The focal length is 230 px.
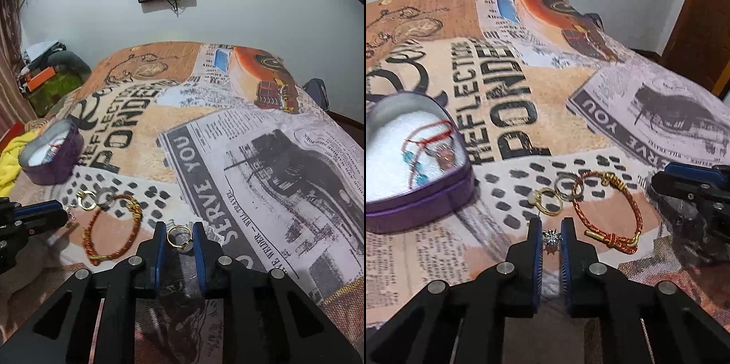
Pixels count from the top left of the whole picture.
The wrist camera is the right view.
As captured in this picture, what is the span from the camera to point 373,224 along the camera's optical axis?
102 millimetres

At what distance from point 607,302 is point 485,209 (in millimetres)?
100

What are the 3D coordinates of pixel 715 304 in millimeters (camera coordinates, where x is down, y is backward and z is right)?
(98, -118, 128)

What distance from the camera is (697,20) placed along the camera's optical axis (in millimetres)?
1199

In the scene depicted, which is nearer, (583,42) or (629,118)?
(629,118)

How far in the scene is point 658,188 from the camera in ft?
0.55

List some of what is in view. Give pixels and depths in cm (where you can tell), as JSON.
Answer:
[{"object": "silver ring", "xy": [568, 185]}, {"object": "gold ring", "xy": [547, 202]}, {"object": "red-string bracelet", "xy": [439, 137]}, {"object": "red-and-gold rope bracelet", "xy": [607, 211]}, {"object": "wooden door", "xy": [727, 6]}, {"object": "purple heart-shaped tin", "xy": [406, 204], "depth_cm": 10.2}]

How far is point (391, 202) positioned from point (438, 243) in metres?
0.04

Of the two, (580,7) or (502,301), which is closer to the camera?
(502,301)

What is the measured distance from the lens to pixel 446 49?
0.21 m

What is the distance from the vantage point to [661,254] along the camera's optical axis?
14.6 centimetres

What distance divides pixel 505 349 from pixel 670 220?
0.510 ft

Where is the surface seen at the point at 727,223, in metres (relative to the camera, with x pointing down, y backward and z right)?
(0.025, -0.095, 0.100)

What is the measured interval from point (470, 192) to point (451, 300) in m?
0.08

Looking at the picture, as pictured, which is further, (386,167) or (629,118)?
(629,118)

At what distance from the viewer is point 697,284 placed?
132 mm

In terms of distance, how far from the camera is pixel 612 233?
15.0 centimetres

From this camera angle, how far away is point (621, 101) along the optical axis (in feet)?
0.78
